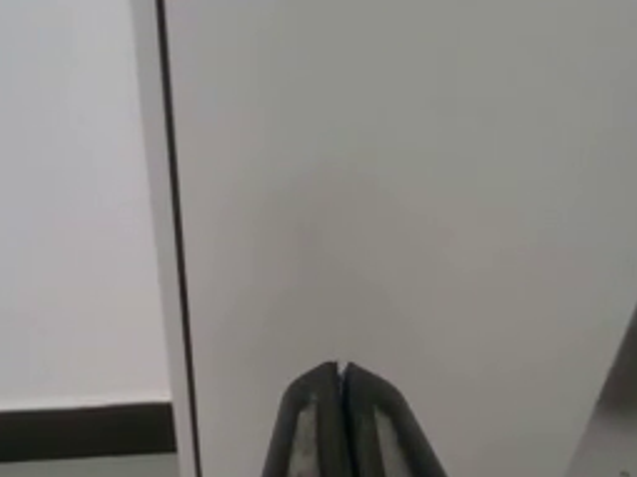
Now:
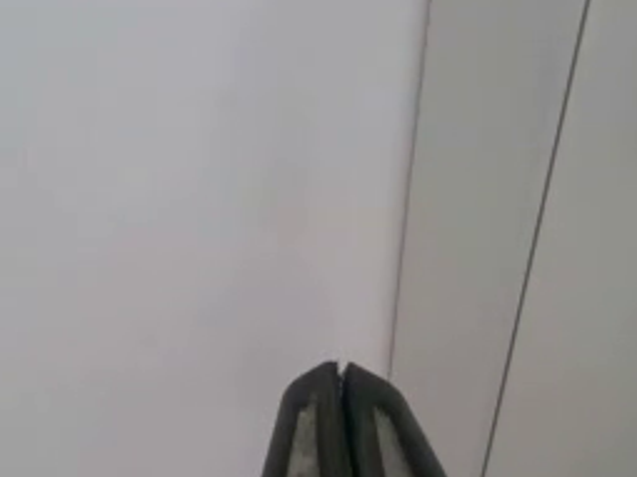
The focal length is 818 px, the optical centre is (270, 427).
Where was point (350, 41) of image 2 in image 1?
out of view
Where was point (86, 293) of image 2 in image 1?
out of view
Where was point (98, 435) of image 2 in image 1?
out of view
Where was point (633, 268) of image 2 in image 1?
out of view
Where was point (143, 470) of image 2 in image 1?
out of view
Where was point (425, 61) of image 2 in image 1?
out of view
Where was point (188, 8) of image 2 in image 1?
out of view
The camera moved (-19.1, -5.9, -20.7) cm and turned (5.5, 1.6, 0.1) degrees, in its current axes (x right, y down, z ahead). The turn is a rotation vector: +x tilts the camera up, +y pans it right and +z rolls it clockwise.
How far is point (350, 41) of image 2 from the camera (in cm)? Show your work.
Same point in image 1: out of view, so can't triangulate
Estimated depth ≈ 59.1 cm
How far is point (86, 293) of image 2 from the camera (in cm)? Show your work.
Same point in image 1: out of view, so can't triangulate
Estimated depth ≈ 68.6 cm
